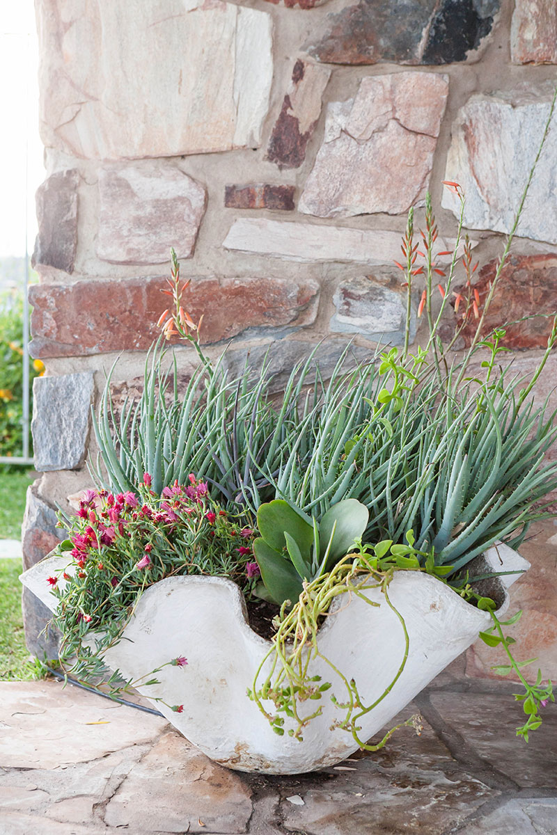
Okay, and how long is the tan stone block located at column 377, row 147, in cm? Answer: 28.2 cm
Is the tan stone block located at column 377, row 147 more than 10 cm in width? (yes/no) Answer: yes
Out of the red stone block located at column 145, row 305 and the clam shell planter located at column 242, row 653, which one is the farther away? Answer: the red stone block
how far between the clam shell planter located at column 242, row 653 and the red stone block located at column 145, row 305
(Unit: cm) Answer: 62.9 cm
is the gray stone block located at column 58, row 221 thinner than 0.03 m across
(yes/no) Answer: no
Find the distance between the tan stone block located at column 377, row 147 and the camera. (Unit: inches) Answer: 63.1 in
